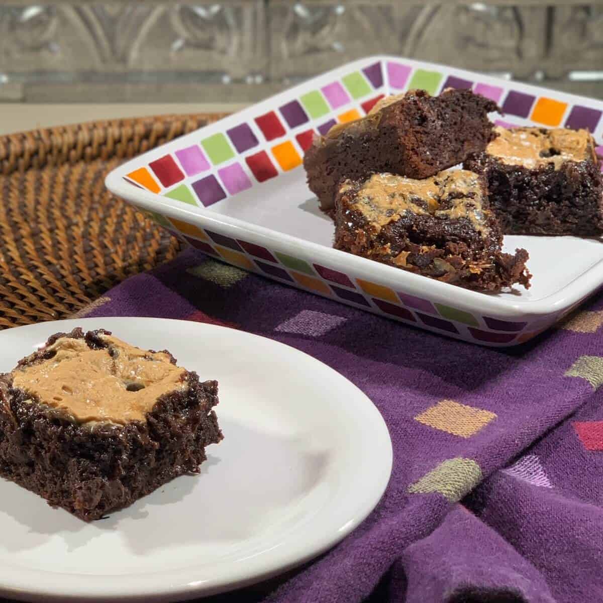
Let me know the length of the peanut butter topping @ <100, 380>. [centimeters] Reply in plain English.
The physical length of the peanut butter topping @ <100, 380> comes to roughly 4.9 cm.
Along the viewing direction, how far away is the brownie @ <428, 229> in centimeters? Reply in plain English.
The estimated depth of the brownie @ <428, 229> from the camera is 53.0 cm.
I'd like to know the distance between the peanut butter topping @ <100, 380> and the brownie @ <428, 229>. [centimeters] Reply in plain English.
From the peanut butter topping @ <100, 380> to the brownie @ <428, 229> it is 15.0 cm.
